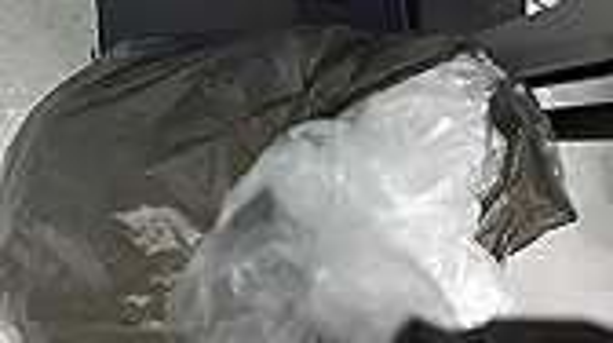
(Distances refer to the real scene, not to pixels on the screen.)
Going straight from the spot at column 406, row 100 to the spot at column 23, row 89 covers 26.5 in.
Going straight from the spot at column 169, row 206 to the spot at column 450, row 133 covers 4.5 in.
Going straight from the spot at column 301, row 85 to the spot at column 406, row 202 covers 2.5 in.
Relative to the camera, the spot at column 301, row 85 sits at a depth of 5.3 in.
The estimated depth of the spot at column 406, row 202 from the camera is 4.9 in.
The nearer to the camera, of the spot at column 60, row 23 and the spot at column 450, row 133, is the spot at column 450, row 133.
